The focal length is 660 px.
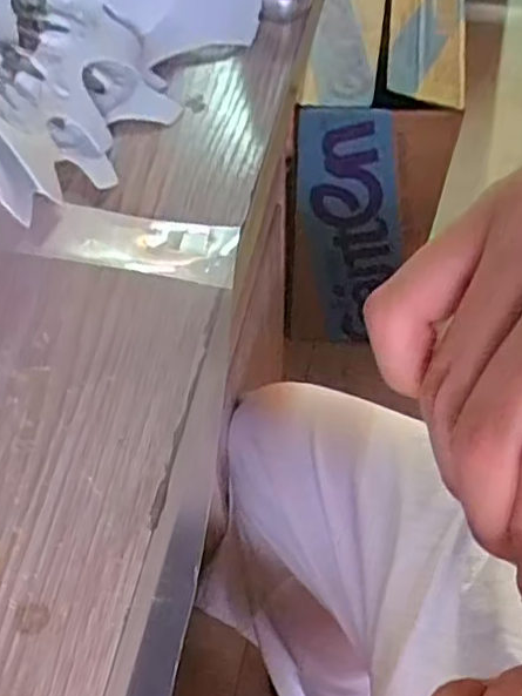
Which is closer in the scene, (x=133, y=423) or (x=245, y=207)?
(x=133, y=423)

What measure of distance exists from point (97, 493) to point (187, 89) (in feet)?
0.806

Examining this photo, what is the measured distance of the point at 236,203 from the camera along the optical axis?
359 millimetres

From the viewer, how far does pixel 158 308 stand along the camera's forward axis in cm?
31.4

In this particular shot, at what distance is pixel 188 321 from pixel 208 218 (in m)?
0.065

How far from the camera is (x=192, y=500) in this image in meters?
0.596

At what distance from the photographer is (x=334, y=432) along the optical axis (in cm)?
55.8

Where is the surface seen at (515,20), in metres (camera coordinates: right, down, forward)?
(0.436, -0.523, 1.355)

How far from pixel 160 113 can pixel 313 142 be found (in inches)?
20.89

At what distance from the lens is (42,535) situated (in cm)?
24.6

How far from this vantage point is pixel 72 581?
9.19 inches

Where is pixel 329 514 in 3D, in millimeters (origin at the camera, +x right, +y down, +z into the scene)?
(55, 137, 515)

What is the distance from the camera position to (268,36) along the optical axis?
0.447m

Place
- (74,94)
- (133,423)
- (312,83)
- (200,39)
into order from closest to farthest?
(133,423)
(74,94)
(200,39)
(312,83)

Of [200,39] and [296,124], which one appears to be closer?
[200,39]

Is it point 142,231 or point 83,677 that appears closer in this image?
point 83,677

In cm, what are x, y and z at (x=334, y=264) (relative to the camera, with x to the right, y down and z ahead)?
(10.8, -10.3, 105.2)

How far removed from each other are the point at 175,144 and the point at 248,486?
0.300 metres

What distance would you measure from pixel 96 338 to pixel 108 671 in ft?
0.485

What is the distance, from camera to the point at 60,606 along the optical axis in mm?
227

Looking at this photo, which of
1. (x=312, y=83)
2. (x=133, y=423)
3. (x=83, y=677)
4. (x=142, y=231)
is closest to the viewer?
(x=83, y=677)

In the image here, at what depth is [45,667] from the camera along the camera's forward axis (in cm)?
21.2

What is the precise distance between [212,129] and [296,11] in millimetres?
99
